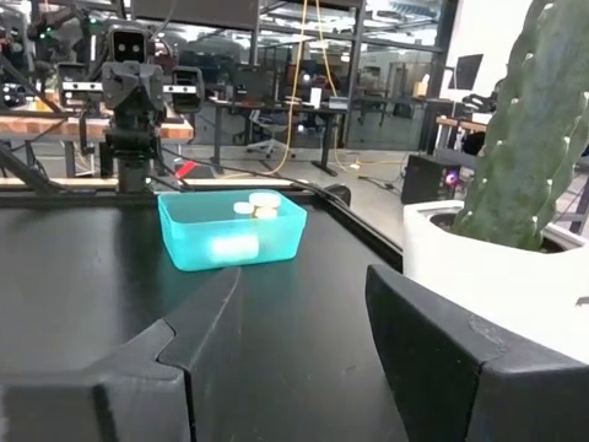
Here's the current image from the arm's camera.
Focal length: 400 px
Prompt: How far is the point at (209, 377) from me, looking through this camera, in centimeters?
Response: 6.9 centimeters

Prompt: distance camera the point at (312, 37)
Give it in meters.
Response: 4.432 meters

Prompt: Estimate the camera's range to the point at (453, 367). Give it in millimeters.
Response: 68 millimeters

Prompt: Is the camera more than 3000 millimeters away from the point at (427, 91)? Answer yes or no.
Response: Yes

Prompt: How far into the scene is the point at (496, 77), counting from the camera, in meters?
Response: 3.815 meters

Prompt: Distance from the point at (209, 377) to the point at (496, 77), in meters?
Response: 4.417 meters

